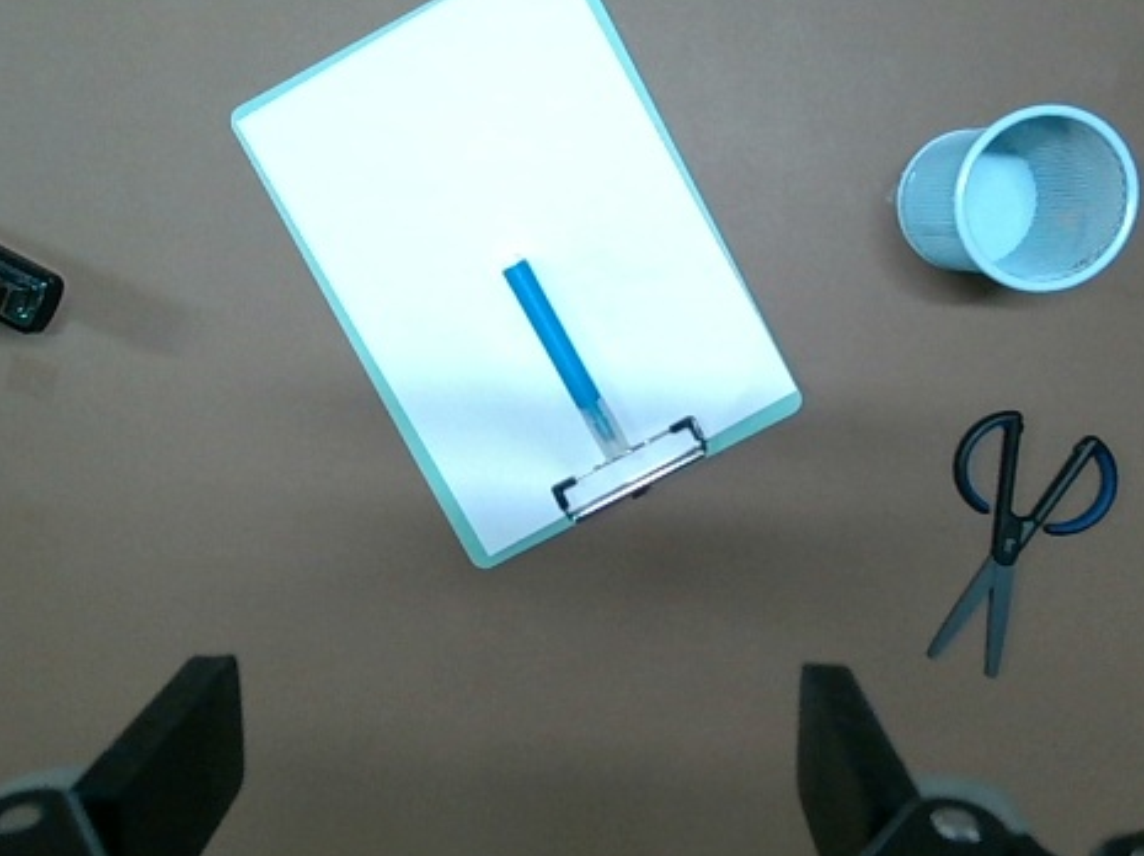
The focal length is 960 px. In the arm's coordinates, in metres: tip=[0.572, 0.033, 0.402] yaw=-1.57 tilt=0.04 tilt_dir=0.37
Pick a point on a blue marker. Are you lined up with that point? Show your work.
Blue marker: pixel (603, 429)
Going straight down, the gripper lands at: (577, 393)
Gap right in the image ≈ 0.015 m
Gap up in the image ≈ -0.022 m
Image right, in the arm's axes = (cos(yaw), sin(yaw)) = (cos(-1.57), sin(-1.57)) = (0.001, -1.000)
Image up, in the arm's axes = (-sin(yaw), cos(yaw)) = (1.000, 0.001)
Move = gap right · image right + gap up · image up = 0.015 · (0.001, -1.000) + (-0.022) · (1.000, 0.001) = (-0.022, -0.015) m
Target = tip + move = (0.572, 0.033) + (-0.022, -0.015) = (0.550, 0.018) m
Distance to move = √((-0.022)² + (-0.015)²) = 0.027 m
Lined up (within 0.02 m)? 0.027 ≥ 0.02, so no
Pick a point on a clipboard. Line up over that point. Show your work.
Clipboard: pixel (483, 138)
Going straight down, the gripper lands at: (577, 393)
Gap right in the image ≈ -0.053 m
Gap up in the image ≈ 0.149 m
Image right, in the arm's axes = (cos(yaw), sin(yaw)) = (cos(-1.57), sin(-1.57)) = (0.001, -1.000)
Image up, in the arm's axes = (-sin(yaw), cos(yaw)) = (1.000, 0.001)
Move = gap right · image right + gap up · image up = -0.053 · (0.001, -1.000) + 0.149 · (1.000, 0.001) = (0.149, 0.053) m
Target = tip + move = (0.572, 0.033) + (0.149, 0.053) = (0.721, 0.086) m
Distance to move = √(0.149² + 0.053²) = 0.158 m
Lined up already (within 0.02 m)? 0.158 ≥ 0.02, so no
